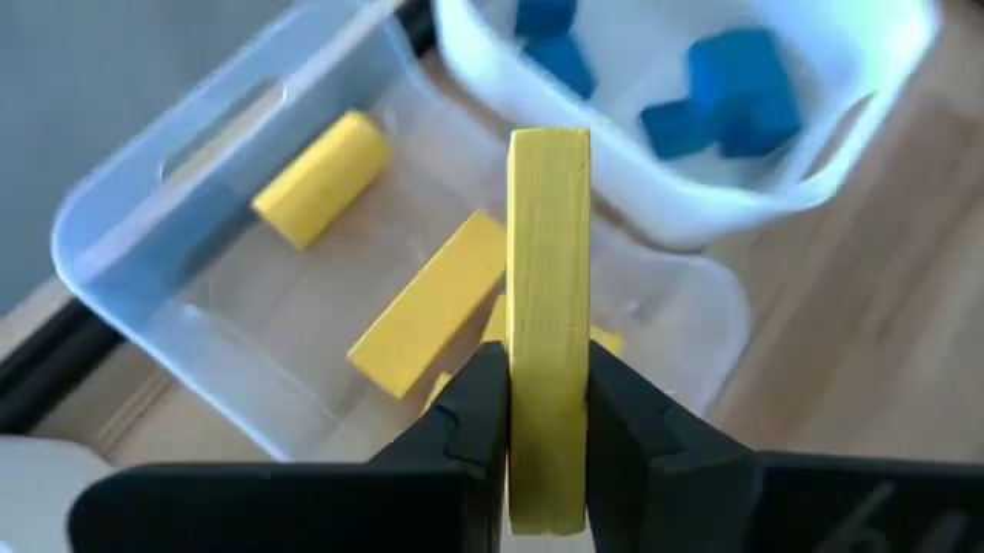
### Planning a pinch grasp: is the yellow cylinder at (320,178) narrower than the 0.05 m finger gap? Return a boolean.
true

